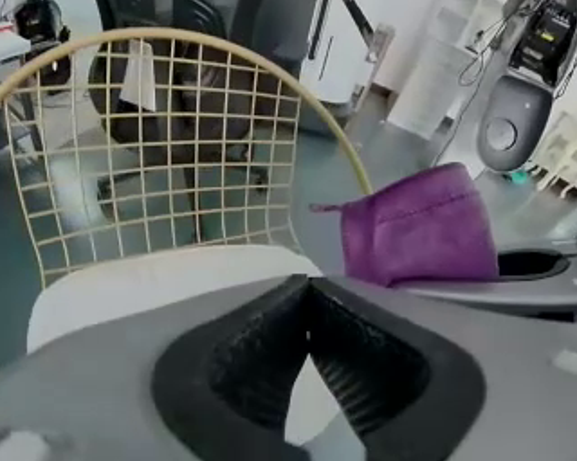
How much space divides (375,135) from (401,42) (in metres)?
1.101

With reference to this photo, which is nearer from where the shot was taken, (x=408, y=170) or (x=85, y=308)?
(x=85, y=308)

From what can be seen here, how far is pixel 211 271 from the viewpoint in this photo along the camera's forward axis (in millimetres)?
405

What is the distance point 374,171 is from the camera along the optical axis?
4.648 feet

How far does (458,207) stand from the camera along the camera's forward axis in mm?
131

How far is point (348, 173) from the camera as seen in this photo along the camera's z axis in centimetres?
136.0

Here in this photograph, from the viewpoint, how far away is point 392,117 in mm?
1818

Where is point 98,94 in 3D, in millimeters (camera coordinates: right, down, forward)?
(-498, -315, 560)

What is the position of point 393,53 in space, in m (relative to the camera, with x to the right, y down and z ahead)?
(0.942, -1.515, 1.931)

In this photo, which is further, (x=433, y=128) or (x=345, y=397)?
(x=433, y=128)

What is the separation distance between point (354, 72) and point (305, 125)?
404mm

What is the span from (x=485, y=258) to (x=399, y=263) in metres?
0.044

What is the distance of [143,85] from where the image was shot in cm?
48.5

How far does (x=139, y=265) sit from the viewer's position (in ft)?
1.238

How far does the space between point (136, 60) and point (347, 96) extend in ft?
3.932

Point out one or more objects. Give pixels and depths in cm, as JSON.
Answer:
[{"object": "cloth", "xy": [422, 225], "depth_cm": 14.0}]

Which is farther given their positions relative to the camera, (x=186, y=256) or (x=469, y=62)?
(x=469, y=62)

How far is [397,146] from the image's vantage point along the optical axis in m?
1.638
